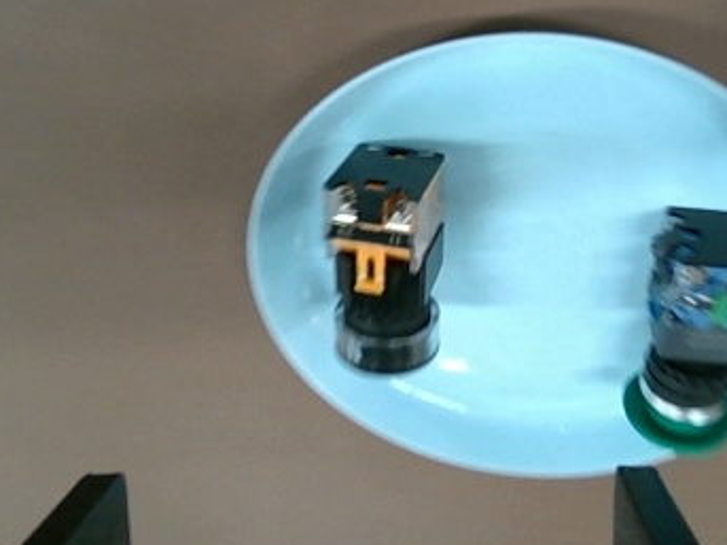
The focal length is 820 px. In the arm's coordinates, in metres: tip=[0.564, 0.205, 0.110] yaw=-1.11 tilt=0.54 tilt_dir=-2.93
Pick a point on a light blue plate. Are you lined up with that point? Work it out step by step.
Light blue plate: at (571, 134)
Where the gripper would land: (441, 185)
Gap right in the picture ≈ 0.038 m
Gap up in the picture ≈ 0.010 m
Picture right, in the arm's axes = (cos(yaw), sin(yaw)) = (cos(-1.11), sin(-1.11)) = (0.445, -0.896)
Picture up, in the arm's axes = (-sin(yaw), cos(yaw)) = (0.896, 0.445)
Move = gap right × picture right + gap up × picture up = 0.038 × (0.445, -0.896) + 0.010 × (0.896, 0.445) = (0.026, -0.030) m
Target = tip + move = (0.564, 0.205) + (0.026, -0.030) = (0.590, 0.175) m
Distance to move = √(0.026² + (-0.030)²) = 0.040 m
Lined up (within 0.02 m)? 0.040 ≥ 0.02, so no
